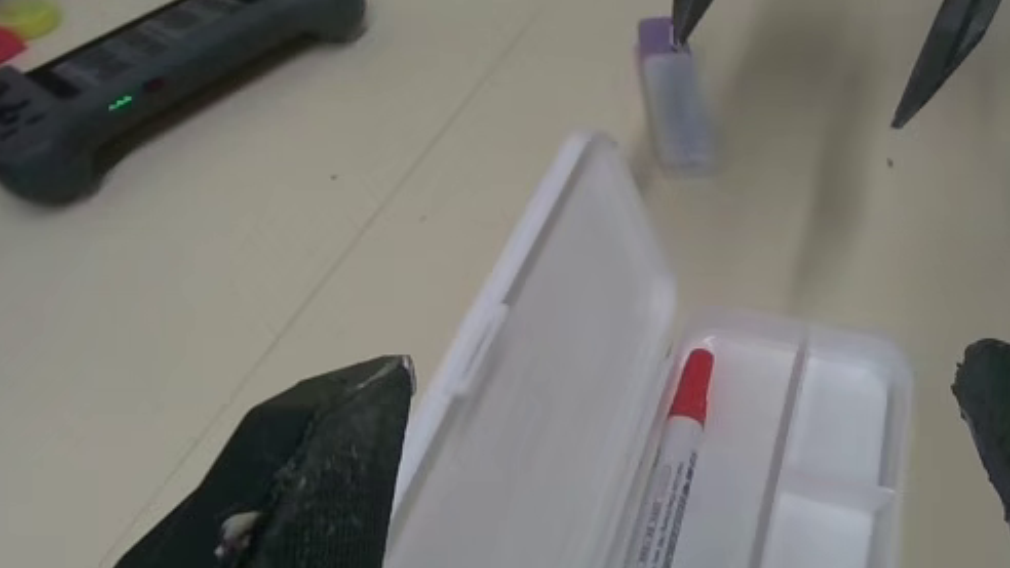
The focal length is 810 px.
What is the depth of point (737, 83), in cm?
40.9
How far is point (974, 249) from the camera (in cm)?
33.3
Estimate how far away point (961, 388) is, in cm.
10.3
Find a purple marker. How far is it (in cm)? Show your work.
Pixel: (678, 99)
Endpoints: (646, 103), (700, 91)
Size in the image = √((700 - 646)² + (103 - 91)²) = 55 px
Physical size ≈ 2.8 cm
Distance from the camera = focal length × physical size / size in the image = 810 × 2.8 / 55 = 41.2 cm
